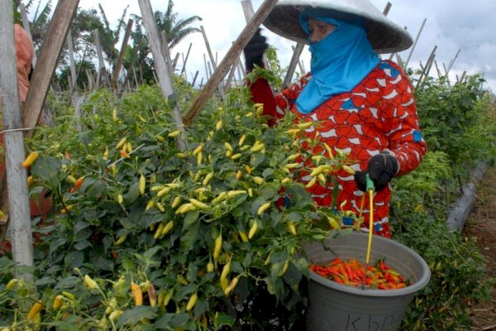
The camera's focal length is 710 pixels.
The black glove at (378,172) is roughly 0.10 m across.
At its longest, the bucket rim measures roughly 0.34 m.
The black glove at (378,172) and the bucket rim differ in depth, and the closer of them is the bucket rim.
